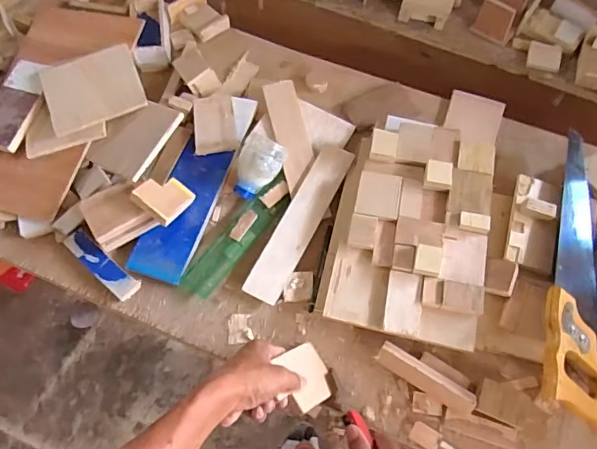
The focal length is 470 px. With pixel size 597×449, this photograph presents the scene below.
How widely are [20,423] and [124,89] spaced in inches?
41.73

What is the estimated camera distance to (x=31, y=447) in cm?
124.1

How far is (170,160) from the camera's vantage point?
2.320ft

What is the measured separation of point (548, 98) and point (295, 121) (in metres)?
0.495

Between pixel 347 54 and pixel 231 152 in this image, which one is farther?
pixel 347 54

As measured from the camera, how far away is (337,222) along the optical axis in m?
0.667

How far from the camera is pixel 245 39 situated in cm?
82.4

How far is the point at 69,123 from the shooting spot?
0.684 metres

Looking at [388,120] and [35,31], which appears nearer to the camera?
[388,120]

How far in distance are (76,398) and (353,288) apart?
3.463ft

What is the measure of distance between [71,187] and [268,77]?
36.4cm

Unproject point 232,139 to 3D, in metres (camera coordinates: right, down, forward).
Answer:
(-0.101, -0.130, 0.718)

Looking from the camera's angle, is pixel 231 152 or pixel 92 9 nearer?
pixel 231 152

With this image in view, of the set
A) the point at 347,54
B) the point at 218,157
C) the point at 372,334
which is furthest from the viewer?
the point at 347,54

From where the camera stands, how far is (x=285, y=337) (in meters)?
0.624

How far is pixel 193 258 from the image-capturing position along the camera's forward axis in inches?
26.05

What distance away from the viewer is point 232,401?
47.1 centimetres

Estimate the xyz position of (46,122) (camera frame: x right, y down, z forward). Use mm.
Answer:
(-381, -153, 707)

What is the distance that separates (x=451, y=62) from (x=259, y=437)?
1.034 metres

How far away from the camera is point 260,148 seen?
2.162ft

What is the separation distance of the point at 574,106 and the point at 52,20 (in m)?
0.941

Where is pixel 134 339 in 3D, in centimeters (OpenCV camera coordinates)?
(-48.1, 33.7, 137.2)

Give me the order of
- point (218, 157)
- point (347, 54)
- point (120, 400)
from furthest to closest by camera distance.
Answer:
point (120, 400), point (347, 54), point (218, 157)
